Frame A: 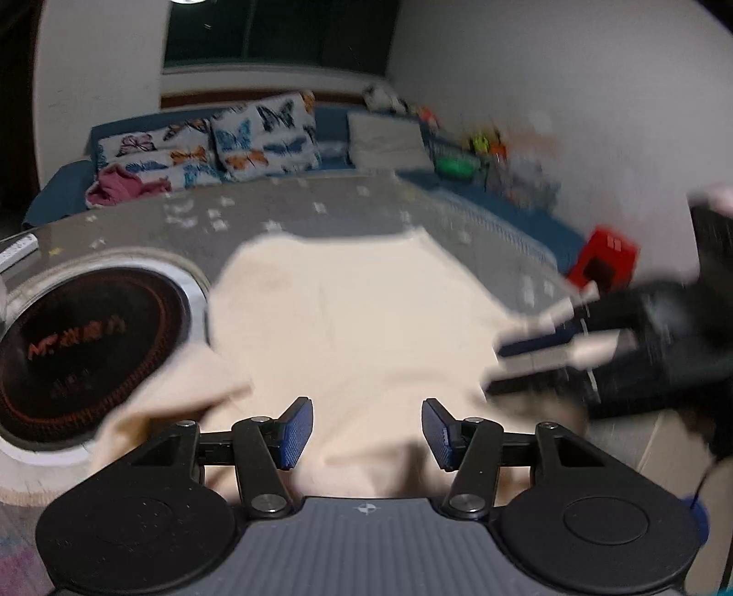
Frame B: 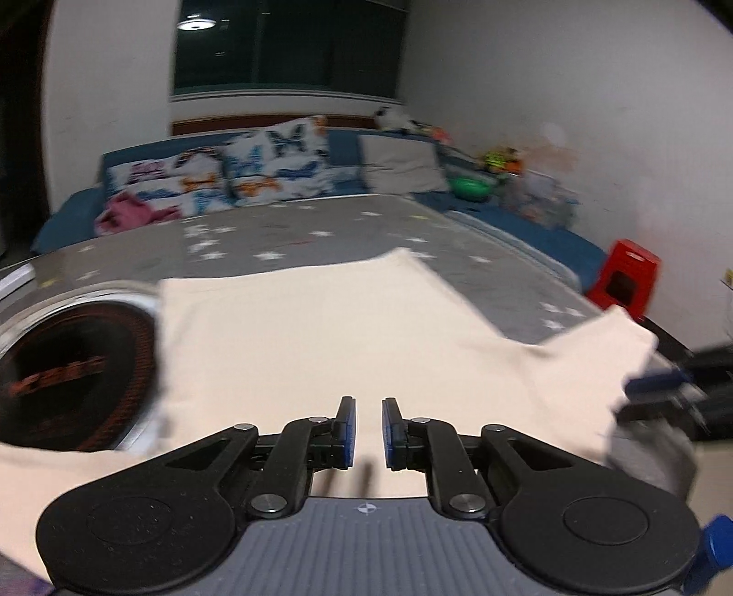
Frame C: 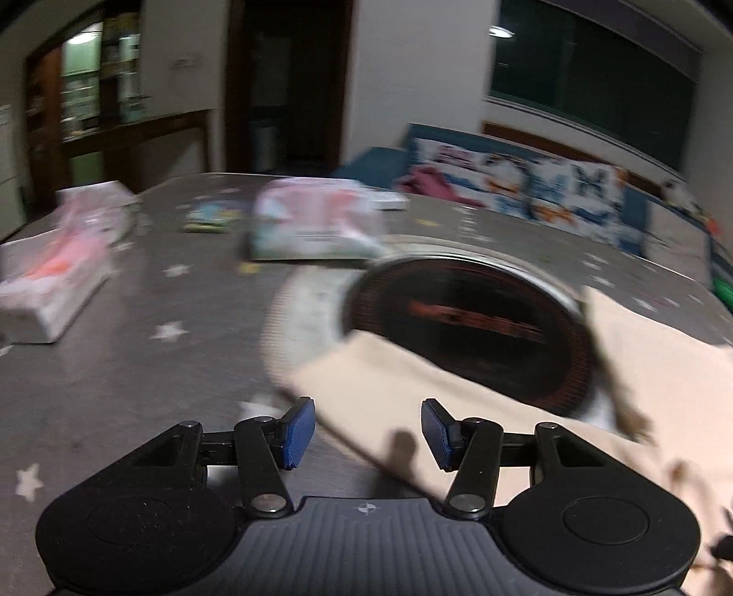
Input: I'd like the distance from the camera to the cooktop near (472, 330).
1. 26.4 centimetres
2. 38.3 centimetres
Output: 1
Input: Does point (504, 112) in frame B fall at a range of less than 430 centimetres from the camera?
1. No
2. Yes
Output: 2
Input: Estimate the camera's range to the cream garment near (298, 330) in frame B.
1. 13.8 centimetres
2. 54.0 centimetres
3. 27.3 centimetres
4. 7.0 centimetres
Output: 3
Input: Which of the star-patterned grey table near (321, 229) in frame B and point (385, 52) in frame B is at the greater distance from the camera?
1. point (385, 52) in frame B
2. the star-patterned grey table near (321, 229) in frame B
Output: 1
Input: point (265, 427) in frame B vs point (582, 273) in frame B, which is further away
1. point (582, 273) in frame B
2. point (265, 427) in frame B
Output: 1
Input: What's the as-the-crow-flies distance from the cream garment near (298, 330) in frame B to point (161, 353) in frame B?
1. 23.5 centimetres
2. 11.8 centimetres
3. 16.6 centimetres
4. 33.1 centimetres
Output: 2
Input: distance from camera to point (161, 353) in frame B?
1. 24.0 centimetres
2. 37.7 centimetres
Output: 1
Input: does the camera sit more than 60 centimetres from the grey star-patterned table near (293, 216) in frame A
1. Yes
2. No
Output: 2
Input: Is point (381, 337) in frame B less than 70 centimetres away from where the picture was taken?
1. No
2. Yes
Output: 2
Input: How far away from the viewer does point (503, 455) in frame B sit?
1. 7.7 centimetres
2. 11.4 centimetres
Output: 1
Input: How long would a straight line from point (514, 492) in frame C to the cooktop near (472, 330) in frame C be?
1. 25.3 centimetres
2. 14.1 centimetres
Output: 2
